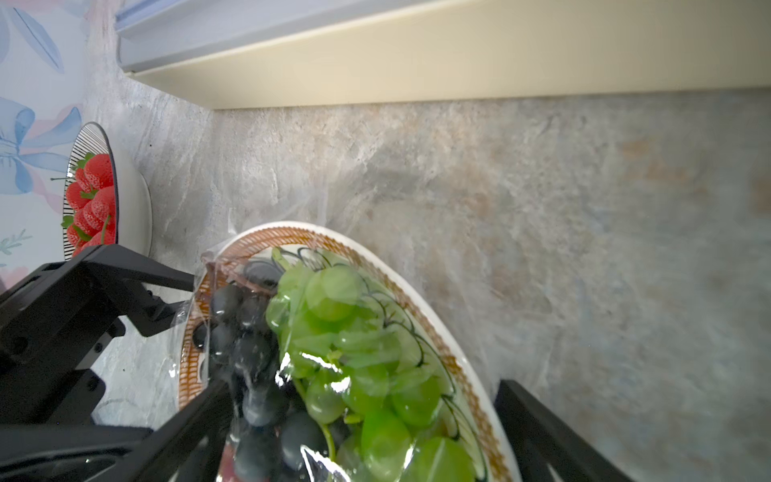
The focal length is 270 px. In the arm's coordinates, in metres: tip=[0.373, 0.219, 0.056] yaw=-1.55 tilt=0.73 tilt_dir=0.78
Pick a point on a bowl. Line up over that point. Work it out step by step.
Bowl: pixel (293, 236)
Spot straight below the gripper: (371, 395)
Error right in the picture ≈ -0.042 m
Error up in the picture ≈ 0.053 m
Picture right, in the arm's axes = (cos(yaw), sin(yaw)) = (cos(-1.55), sin(-1.55)) = (0.021, -1.000)
Picture up, in the arm's axes = (-sin(yaw), cos(yaw)) = (1.000, 0.021)
Move = error right × picture right + error up × picture up = -0.042 × (0.021, -1.000) + 0.053 × (1.000, 0.021) = (0.052, 0.043) m
New position = tip + move = (0.373, 0.219) + (0.052, 0.043) = (0.425, 0.262) m
Distance to move = √(0.052² + 0.043²) = 0.067 m
Lined up before the move (within 0.02 m)? 0.067 ≥ 0.02, so no
